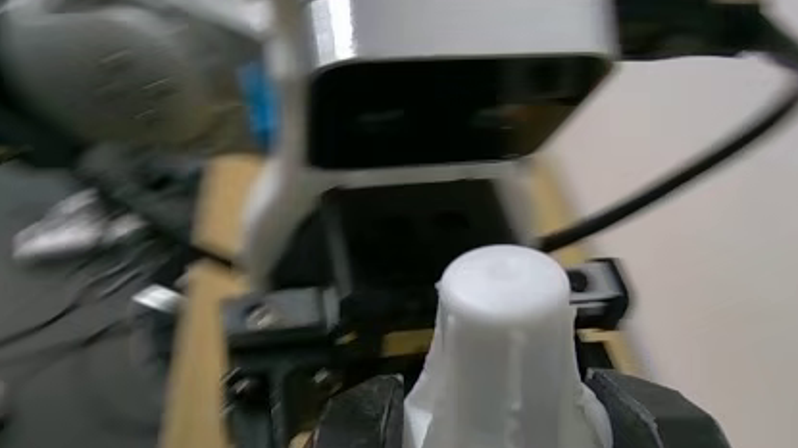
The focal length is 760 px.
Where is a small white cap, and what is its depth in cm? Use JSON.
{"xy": [508, 445], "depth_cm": 8.1}
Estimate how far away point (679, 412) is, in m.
0.084
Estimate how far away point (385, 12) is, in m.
0.099
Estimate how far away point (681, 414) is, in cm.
8.3
